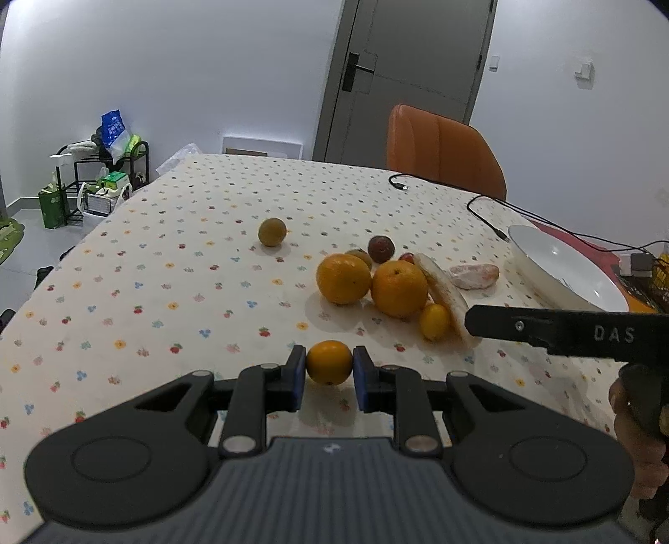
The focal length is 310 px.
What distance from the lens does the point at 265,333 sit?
0.628 ft

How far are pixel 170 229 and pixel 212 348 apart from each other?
160mm

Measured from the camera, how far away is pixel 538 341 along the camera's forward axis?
0.129m

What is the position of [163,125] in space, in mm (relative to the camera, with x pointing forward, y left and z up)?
(1455, 973, 893)

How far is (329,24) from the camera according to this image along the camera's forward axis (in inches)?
49.33

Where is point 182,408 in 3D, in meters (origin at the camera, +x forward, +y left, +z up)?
(0.070, 0.039, -0.033)

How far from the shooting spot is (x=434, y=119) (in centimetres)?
75.1

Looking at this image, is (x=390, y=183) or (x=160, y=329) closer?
(x=160, y=329)

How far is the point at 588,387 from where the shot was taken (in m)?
0.192

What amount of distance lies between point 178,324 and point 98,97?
2.042 metres

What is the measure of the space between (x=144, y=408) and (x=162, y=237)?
9.01 inches

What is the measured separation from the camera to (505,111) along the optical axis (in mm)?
1273

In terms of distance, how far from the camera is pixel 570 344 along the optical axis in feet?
0.361

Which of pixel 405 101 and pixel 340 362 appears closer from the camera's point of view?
pixel 340 362

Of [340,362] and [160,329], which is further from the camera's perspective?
[160,329]

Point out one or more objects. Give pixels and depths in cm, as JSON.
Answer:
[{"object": "pomelo wedge", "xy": [445, 299], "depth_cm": 21.3}, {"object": "plate", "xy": [565, 268], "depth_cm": 37.6}]

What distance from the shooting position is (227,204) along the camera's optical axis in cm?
34.0

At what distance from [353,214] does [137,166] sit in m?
1.749
